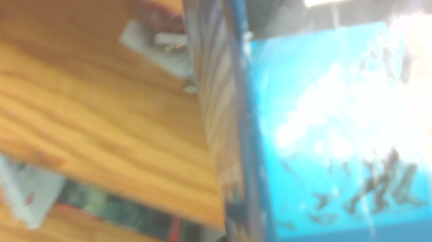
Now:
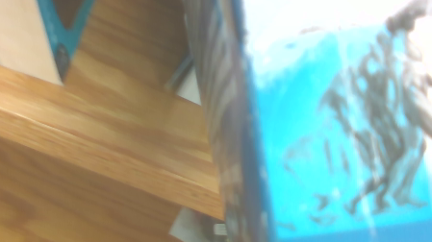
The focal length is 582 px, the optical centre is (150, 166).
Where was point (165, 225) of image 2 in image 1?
[115, 33]
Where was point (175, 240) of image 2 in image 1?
[123, 47]
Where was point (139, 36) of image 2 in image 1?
out of view
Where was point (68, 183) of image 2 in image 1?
out of view
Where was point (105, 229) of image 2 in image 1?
[67, 31]
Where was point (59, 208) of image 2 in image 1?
[28, 12]
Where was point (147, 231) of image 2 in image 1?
[102, 36]
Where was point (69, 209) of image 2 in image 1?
[37, 13]
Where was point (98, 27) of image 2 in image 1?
out of view
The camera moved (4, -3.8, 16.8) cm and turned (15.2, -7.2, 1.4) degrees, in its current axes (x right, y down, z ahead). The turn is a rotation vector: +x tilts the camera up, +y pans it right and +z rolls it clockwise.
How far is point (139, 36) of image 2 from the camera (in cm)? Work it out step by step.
Match in image 1: out of view, so can't triangulate
Depth by eye: about 35.3 cm
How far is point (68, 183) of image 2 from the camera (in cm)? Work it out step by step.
Match in image 1: out of view, so can't triangulate
Depth by eye: about 70.3 cm
